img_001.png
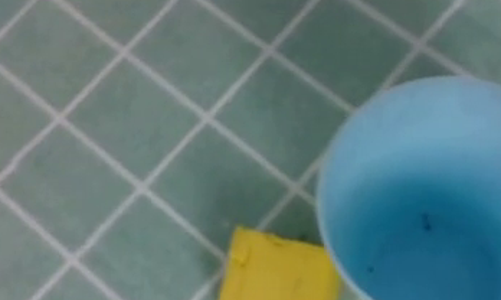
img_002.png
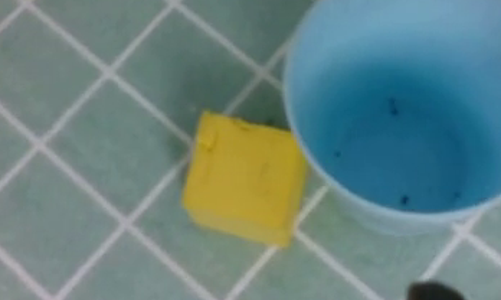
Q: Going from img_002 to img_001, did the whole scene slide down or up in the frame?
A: Down.
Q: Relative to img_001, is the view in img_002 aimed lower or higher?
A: Lower.
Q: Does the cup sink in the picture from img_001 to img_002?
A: No.
